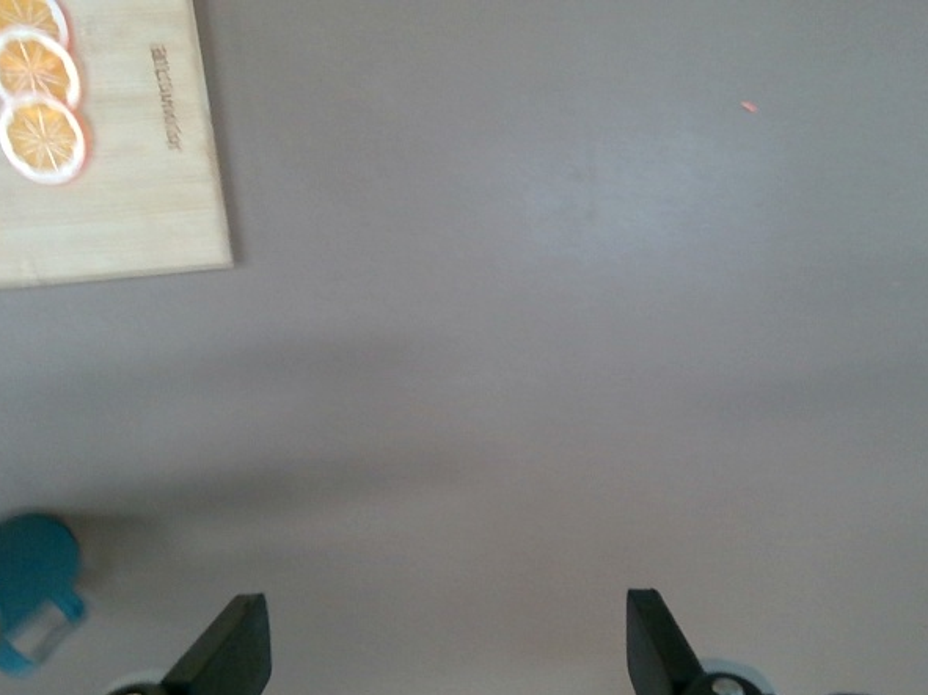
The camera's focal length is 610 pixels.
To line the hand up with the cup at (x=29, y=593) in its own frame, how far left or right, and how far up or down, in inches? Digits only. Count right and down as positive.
-12.7, 5.0
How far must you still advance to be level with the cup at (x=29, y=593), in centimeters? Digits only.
26.5
